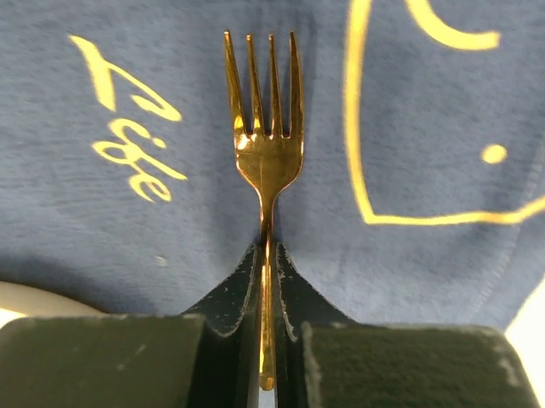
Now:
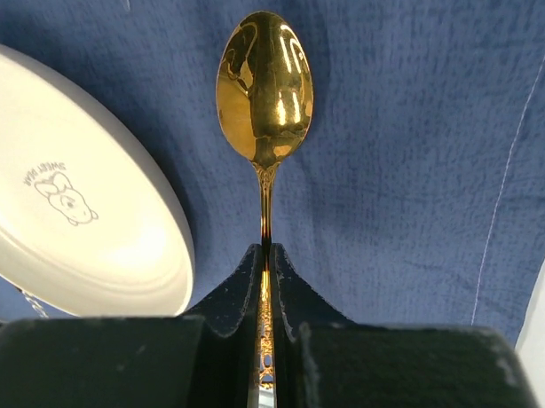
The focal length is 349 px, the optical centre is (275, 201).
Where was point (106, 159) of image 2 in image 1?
hidden
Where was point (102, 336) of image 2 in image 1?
on the gripper
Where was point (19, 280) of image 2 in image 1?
out of view
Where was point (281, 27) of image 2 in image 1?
hidden
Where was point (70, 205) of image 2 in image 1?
hidden
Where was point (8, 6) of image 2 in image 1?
[23, 250]
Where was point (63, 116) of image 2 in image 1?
hidden
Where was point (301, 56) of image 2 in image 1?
hidden
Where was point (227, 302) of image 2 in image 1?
on the gripper
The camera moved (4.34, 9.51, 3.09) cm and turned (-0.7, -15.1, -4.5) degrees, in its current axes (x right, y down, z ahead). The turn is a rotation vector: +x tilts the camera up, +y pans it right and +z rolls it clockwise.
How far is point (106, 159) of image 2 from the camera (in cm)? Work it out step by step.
In image 1: hidden, so can't triangulate
Estimated depth ≈ 17.9 cm
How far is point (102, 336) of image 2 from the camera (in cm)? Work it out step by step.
In image 1: it moves with the camera, so can't triangulate
Estimated depth ≈ 3.3 cm
